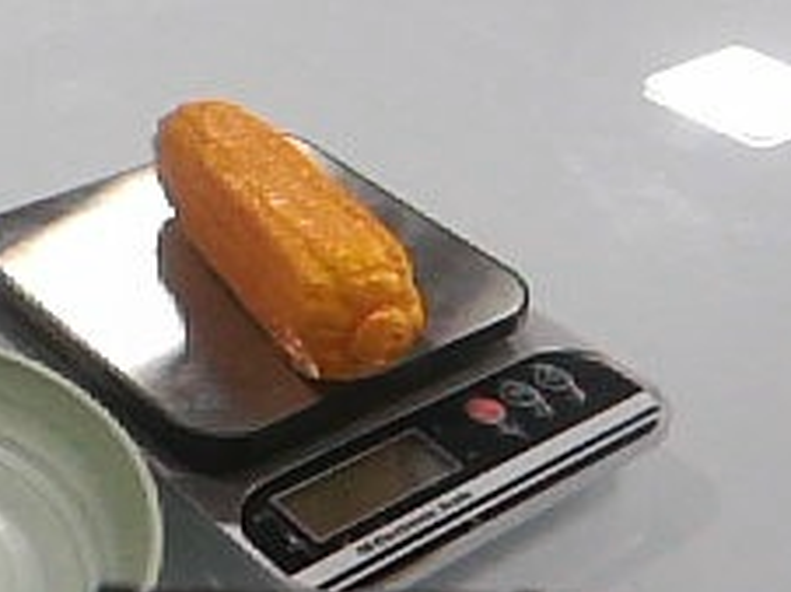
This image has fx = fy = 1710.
- Report the vector from the camera to the corn as three numbers in cm, with axes x right, y down, z forward.
= (-0.6, -1.3, 47.9)
